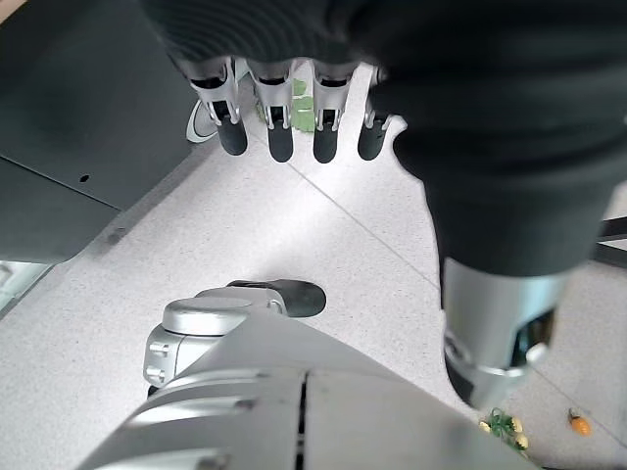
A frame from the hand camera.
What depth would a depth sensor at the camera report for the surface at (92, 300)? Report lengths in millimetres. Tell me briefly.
Roughly 617 mm from the viewpoint.

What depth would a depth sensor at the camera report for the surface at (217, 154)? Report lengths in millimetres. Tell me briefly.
Roughly 715 mm from the viewpoint.

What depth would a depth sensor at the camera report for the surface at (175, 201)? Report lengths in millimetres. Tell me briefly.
Roughly 678 mm from the viewpoint.

